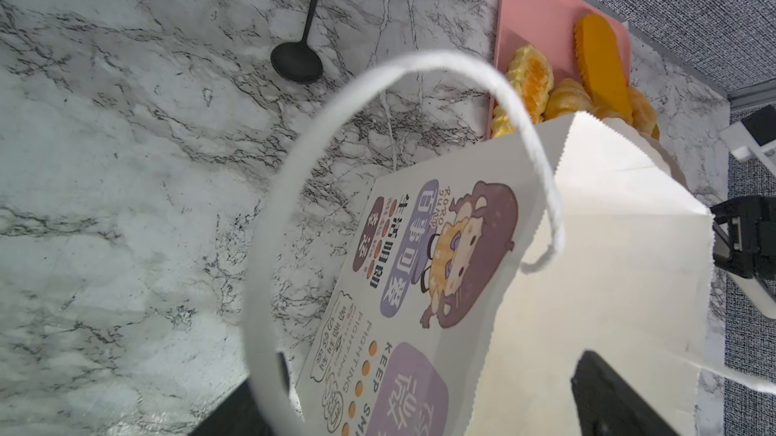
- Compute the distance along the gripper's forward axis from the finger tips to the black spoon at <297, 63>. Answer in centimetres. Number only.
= 29.6
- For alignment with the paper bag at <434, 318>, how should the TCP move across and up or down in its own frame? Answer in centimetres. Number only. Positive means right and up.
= 0.5, -4.7
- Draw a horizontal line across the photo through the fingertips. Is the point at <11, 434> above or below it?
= below
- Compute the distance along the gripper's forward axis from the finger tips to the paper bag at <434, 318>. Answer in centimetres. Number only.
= 6.0
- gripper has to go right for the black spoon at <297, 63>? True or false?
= false
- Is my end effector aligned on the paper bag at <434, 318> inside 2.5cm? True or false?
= false
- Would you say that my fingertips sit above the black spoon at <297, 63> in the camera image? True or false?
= false
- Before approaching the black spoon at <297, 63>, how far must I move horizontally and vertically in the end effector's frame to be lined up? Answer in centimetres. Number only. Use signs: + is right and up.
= -12.7, 2.7
